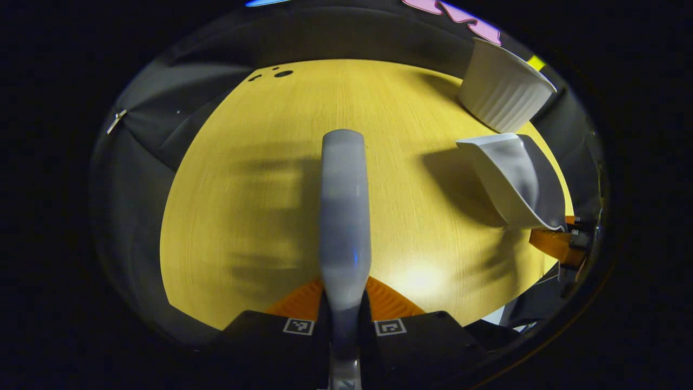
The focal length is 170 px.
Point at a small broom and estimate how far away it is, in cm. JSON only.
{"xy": [345, 216], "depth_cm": 10.8}
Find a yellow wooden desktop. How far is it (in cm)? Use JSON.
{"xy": [254, 189], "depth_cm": 20.0}
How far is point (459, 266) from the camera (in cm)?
16.0
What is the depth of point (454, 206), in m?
0.190
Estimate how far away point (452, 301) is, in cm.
14.2
